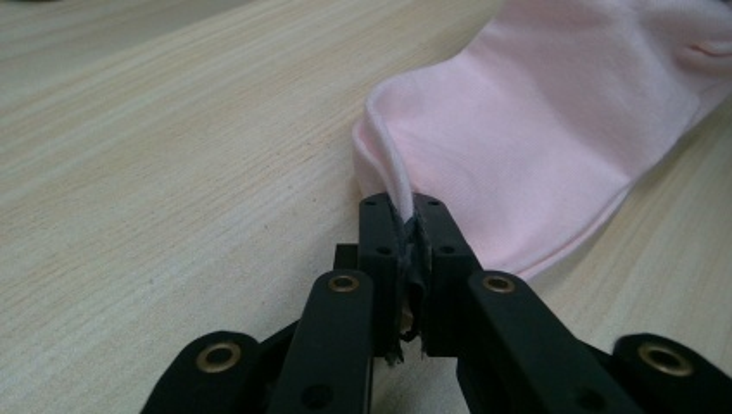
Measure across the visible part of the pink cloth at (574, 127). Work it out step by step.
Physical size ≈ 9.1 cm
Endpoints: (480, 33), (631, 184)
Size in pixels = √((631 - 480)² + (184 - 33)²) = 214 px
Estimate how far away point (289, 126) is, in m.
0.14
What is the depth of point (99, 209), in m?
0.11
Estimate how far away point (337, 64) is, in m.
0.16
